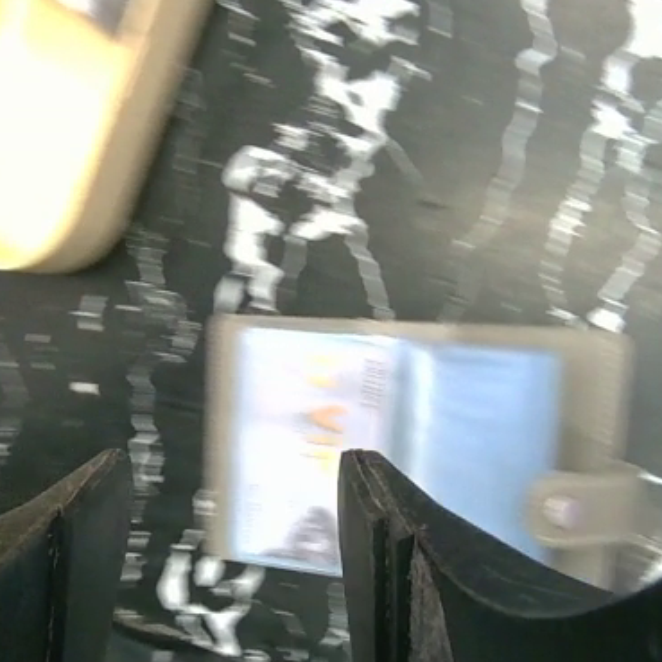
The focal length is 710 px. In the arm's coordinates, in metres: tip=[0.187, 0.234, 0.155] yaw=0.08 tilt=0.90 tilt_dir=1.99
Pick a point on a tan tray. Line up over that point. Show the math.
Tan tray: pixel (29, 112)
Where the gripper would land: (370, 415)
Offset right in the picture ≈ -0.160 m
Offset up in the picture ≈ 0.132 m
Picture right, in the arm's axes = (cos(yaw), sin(yaw)) = (cos(0.08), sin(0.08)) = (0.997, 0.080)
Picture up, in the arm's axes = (-sin(yaw), cos(yaw)) = (-0.080, 0.997)
Move = offset right × picture right + offset up × picture up = -0.160 × (0.997, 0.080) + 0.132 × (-0.080, 0.997) = (-0.170, 0.119) m
New position = tip + move = (0.187, 0.234) + (-0.170, 0.119) = (0.017, 0.353) m
Length of the move = √((-0.170)² + 0.119²) = 0.208 m
Already lined up (within 0.02 m)? 0.208 ≥ 0.02, so no
